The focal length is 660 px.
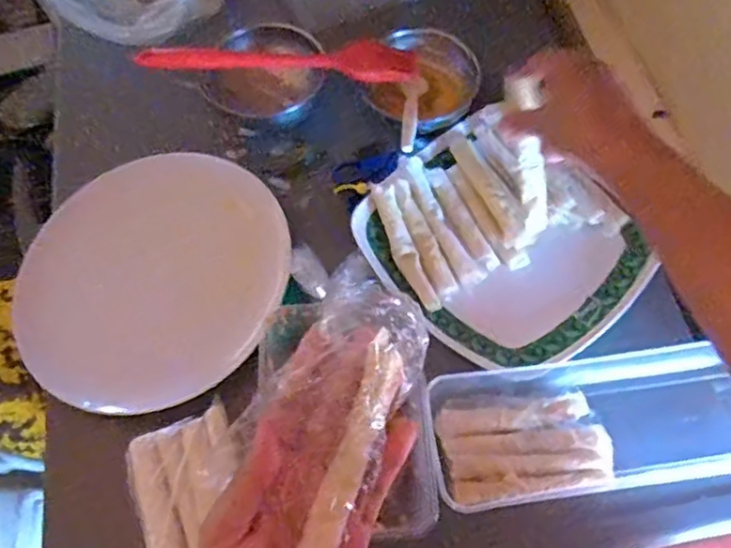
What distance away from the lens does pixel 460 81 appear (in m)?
0.630

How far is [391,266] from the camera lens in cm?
56.4

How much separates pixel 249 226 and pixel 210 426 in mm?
178

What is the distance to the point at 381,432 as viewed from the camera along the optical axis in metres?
0.330

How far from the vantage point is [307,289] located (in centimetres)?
51.8

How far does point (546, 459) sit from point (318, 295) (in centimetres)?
21.0

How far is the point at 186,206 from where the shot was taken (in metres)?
0.593

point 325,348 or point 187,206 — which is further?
point 187,206

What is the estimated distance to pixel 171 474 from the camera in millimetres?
476

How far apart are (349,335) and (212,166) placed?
1.047 feet

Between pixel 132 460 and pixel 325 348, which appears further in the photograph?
pixel 132 460

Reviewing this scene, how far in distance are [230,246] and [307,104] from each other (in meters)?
0.163

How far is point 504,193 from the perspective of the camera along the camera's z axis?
1.905ft

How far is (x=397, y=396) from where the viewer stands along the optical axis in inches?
13.22

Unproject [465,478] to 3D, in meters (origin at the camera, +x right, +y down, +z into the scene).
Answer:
(0.073, 0.148, 0.478)

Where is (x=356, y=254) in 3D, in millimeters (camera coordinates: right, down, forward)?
(-8, -16, 564)

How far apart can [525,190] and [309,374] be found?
27.6 centimetres

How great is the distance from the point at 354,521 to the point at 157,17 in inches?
22.40

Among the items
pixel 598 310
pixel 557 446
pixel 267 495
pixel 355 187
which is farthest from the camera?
pixel 355 187

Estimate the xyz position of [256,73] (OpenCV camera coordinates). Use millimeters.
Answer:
(-107, -198, 652)

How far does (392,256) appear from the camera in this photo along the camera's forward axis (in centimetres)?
56.6

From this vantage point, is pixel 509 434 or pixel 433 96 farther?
pixel 433 96

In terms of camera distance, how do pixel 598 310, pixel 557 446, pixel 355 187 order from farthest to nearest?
pixel 355 187, pixel 598 310, pixel 557 446
